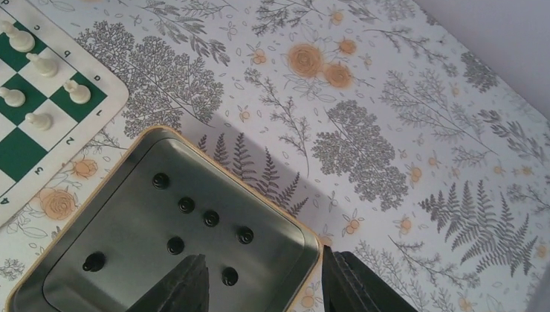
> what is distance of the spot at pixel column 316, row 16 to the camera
Estimated at 368 mm.
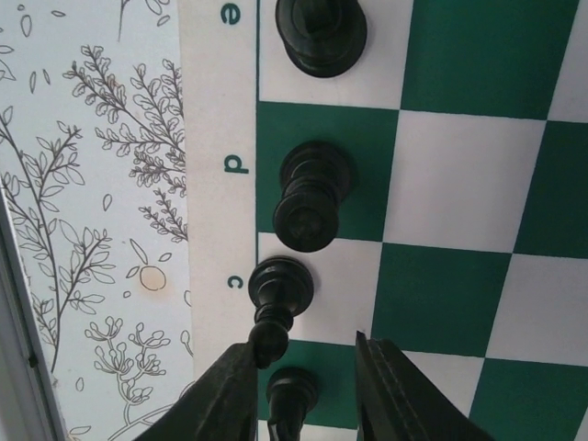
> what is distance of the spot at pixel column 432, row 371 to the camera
Estimated at 128 mm.
